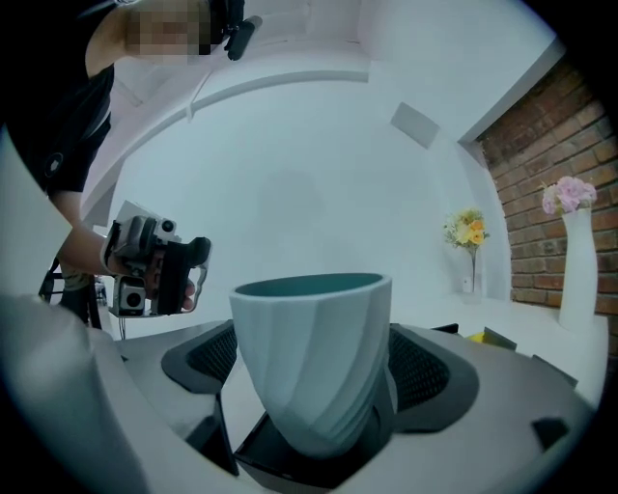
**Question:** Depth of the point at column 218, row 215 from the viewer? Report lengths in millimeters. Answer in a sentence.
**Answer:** The camera is separated from the point at column 218, row 215 by 538 millimeters.

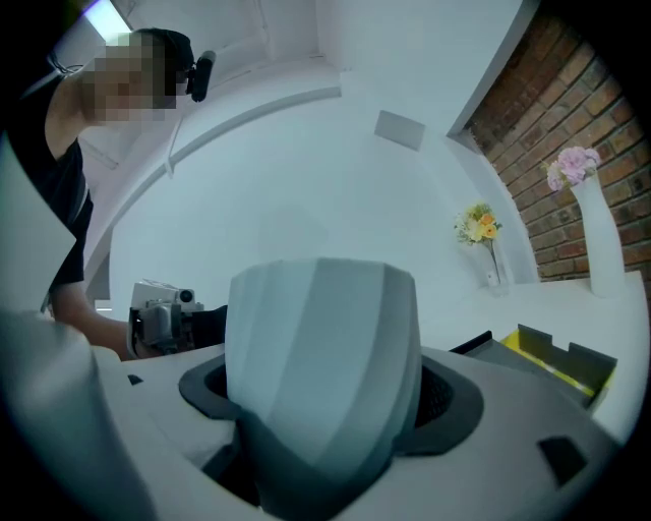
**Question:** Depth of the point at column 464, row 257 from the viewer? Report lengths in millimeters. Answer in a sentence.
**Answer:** The camera is separated from the point at column 464, row 257 by 496 millimeters.

